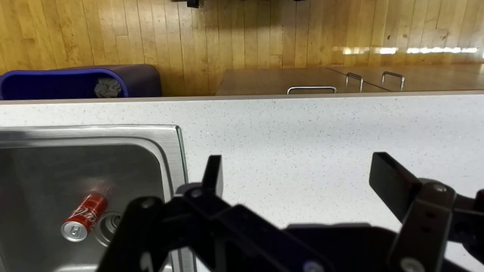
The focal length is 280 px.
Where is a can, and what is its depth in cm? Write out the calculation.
Position in the image: (78, 226)
Edge pixels: (75, 209), (94, 225)
Span in pixels = √((94 - 75)² + (225 - 209)²) = 25 px
Actual span ≈ 5.7 cm
Depth = focal length × actual span / span in pixels = 280 × 5.7 / 25 = 63.8 cm
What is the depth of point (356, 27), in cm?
128.0
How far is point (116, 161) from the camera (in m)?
0.615
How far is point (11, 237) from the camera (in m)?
0.630
